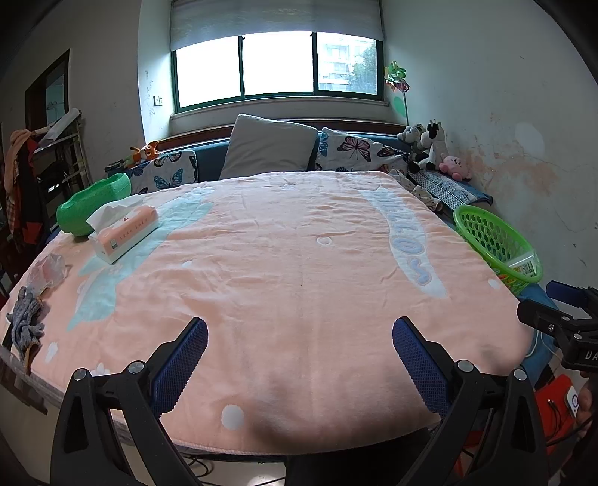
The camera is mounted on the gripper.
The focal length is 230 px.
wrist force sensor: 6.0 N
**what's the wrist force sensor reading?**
6.0 N

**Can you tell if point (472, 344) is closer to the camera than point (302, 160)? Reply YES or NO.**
YES.

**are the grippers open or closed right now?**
they're open, with nothing between the jaws.

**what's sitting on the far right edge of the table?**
a green plastic basket

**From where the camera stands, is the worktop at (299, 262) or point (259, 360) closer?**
Point (259, 360).

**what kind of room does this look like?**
a room in a home

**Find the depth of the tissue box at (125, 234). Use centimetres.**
About 36.9cm.

